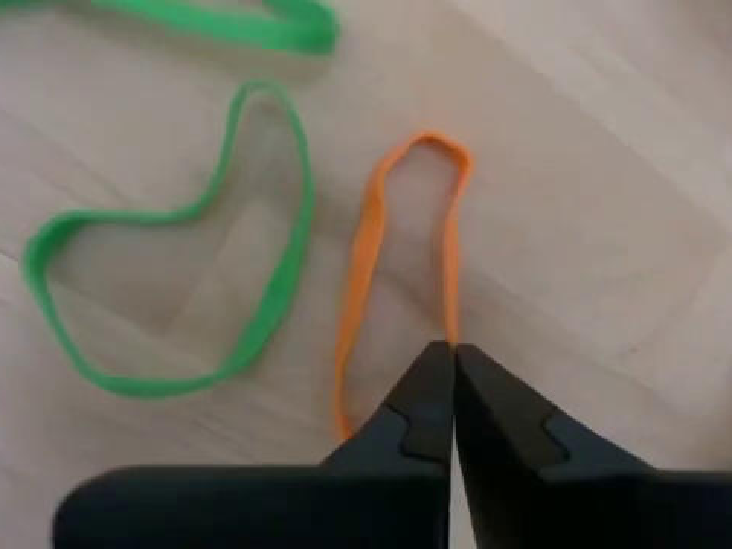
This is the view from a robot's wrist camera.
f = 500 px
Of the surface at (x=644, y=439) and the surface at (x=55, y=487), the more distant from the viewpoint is the surface at (x=644, y=439).
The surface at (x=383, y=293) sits 10.9 cm from the camera.
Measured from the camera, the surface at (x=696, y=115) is 11.8 cm away.
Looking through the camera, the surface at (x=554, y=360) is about 11.7 cm away.
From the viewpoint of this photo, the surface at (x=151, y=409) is 10.3 cm away.
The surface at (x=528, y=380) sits 11.6 cm from the camera.
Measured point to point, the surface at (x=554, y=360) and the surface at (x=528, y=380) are 0.8 cm apart.
